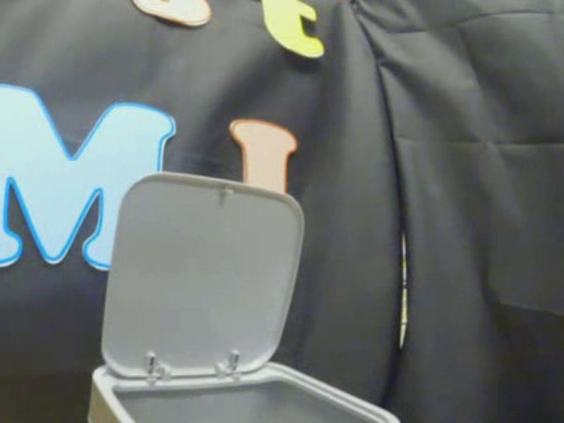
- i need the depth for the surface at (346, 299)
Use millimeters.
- About 1075 millimeters.
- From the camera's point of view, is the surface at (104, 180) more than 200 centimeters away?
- nope
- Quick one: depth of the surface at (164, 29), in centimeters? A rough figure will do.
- Around 87 centimeters.
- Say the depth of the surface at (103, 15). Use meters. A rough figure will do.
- 0.78 meters, roughly.
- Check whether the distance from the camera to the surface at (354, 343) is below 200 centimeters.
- yep
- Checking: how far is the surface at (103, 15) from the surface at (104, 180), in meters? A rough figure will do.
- It comes to 0.44 meters.
